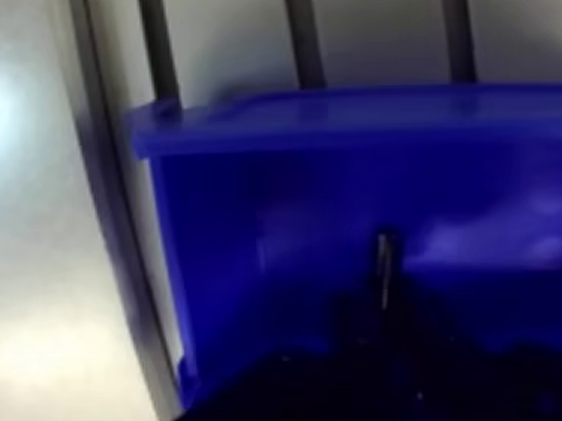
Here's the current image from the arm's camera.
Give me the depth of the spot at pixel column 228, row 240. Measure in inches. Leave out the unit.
7.5
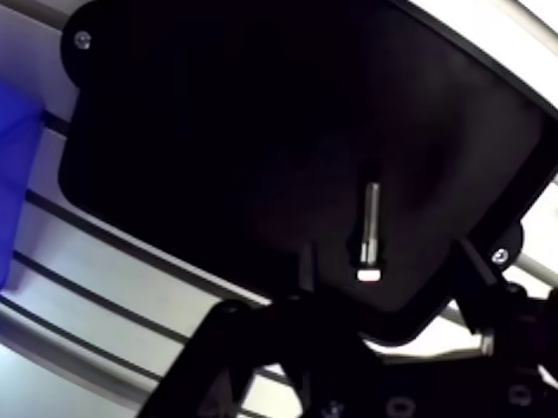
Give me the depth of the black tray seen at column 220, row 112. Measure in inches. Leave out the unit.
7.4
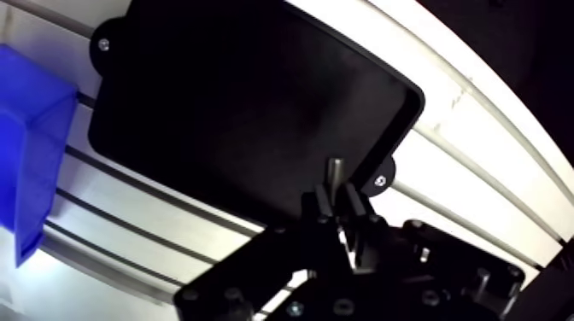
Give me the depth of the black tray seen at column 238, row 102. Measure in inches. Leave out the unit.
8.4
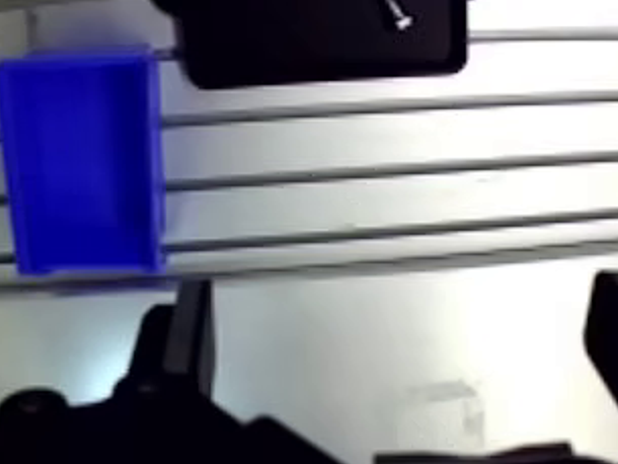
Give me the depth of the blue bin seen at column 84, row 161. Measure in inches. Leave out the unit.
22.1
